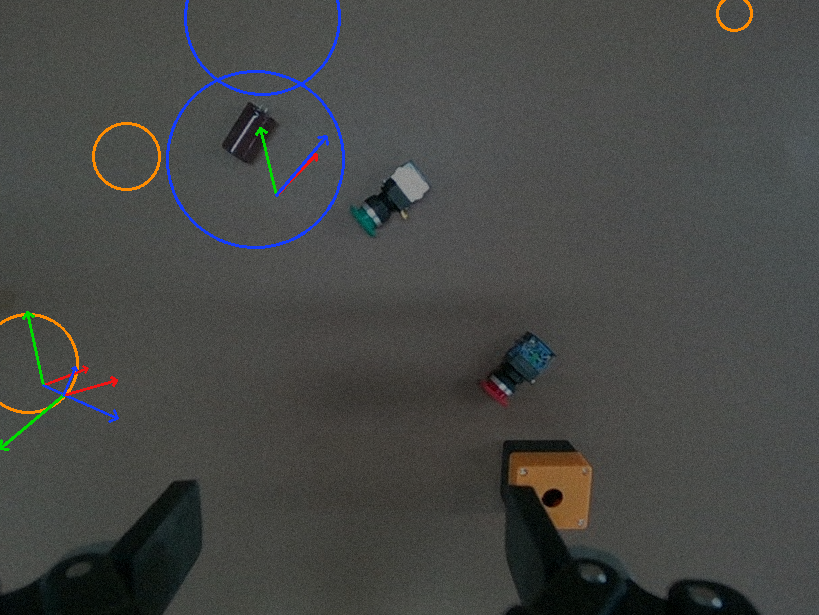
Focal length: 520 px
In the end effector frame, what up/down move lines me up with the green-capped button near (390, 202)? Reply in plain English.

From the hand camera's perspective, the green-capped button near (390, 202) is offset from the gripper centerline by 120 millimetres up.

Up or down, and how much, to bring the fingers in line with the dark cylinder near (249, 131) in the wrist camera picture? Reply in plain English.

The gripper-frame vertical offset from the gripper line to the dark cylinder near (249, 131) comes out to 187 millimetres up.

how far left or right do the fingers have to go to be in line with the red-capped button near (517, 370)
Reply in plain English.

The left-right offset of the red-capped button near (517, 370) with respect to the end effector is 146 millimetres right.

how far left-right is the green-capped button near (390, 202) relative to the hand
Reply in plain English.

Relative to the jaws, the side-to-side position of the green-capped button near (390, 202) is 13 millimetres right.

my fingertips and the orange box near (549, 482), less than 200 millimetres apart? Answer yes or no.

no

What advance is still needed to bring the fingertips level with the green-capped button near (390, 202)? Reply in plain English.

Along where the gripper points, the separation between its tips and the green-capped button near (390, 202) is 366 millimetres.

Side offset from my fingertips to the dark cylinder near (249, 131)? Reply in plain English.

The lateral shift required before the jaws line up with the dark cylinder near (249, 131) is 122 millimetres left.

